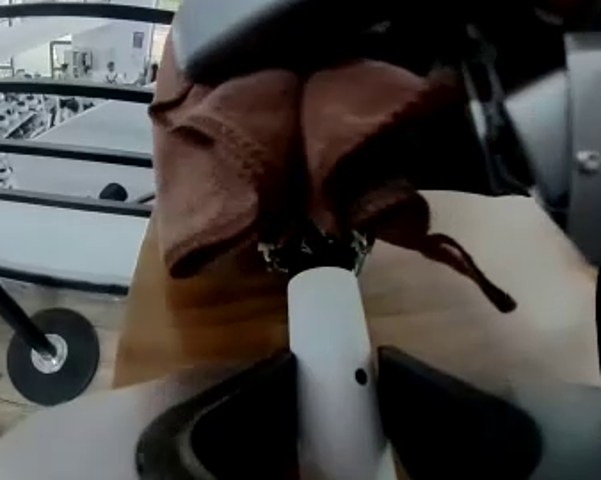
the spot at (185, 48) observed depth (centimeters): 8.0
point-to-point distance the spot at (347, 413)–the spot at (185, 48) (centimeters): 12.9
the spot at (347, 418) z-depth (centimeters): 6.8
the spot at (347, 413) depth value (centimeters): 6.8
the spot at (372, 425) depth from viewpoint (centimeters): 6.8
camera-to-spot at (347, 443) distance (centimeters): 6.5
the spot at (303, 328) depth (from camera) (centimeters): 8.3
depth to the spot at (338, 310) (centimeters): 8.2
